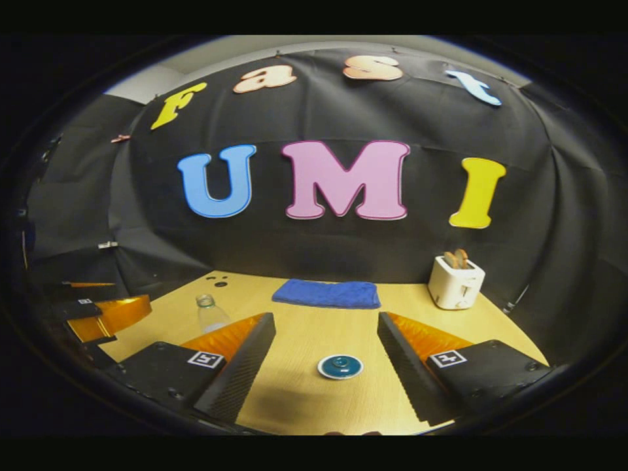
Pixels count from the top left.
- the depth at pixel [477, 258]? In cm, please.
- 55.7 cm
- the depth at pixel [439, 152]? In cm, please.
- 46.4 cm
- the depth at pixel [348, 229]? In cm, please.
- 61.7 cm
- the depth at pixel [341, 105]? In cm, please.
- 46.6 cm
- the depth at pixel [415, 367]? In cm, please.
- 6.0 cm
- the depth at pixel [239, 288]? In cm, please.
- 69.5 cm
